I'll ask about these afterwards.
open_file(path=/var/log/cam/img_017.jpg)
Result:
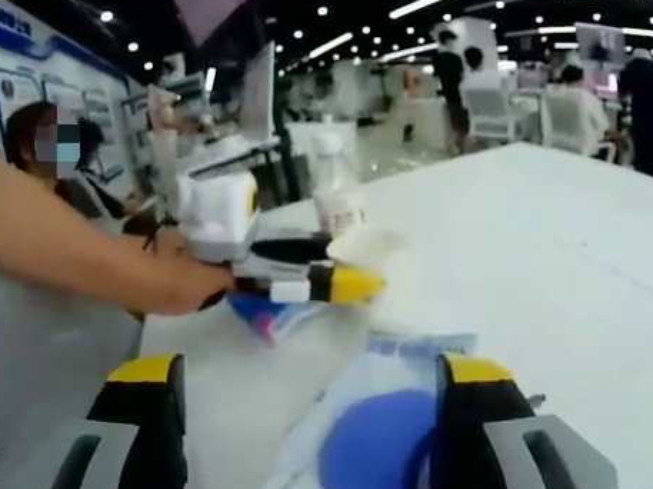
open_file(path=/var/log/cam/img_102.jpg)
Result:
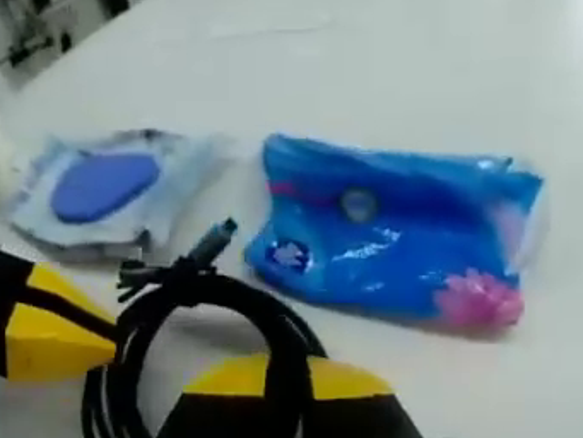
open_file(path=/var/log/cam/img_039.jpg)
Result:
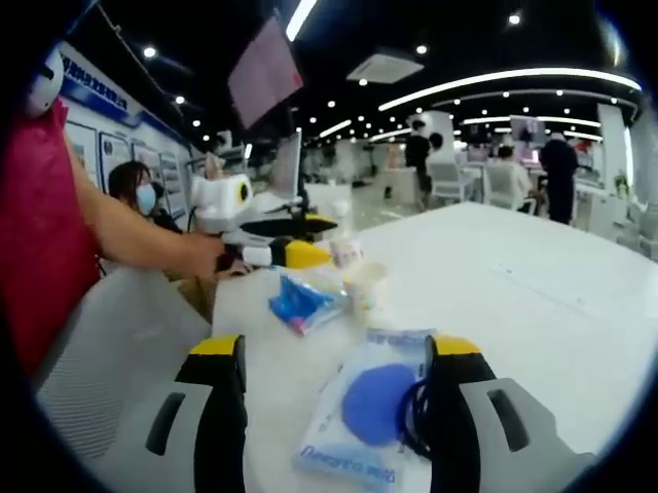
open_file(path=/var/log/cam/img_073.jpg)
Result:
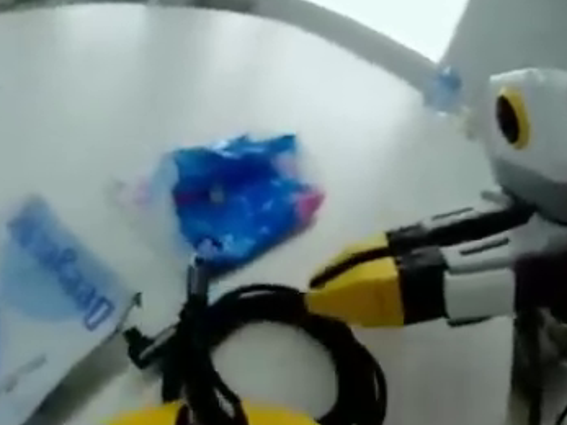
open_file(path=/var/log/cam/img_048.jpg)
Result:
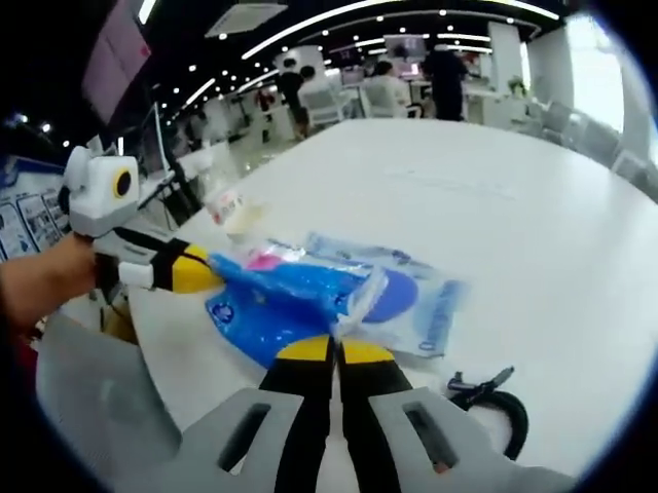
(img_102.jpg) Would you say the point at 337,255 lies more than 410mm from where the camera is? no
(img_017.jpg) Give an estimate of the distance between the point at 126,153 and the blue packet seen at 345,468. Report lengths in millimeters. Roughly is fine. Around 4793mm, point to point.
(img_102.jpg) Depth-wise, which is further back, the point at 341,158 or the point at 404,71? Looks like the point at 404,71.
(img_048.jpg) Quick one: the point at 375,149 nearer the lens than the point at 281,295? no
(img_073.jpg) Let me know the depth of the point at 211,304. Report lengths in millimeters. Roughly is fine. Somewhere near 160mm.
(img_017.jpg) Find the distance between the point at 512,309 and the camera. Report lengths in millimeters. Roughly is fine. Depth: 271mm.
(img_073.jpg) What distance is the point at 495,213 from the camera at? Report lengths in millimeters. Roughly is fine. 162mm.
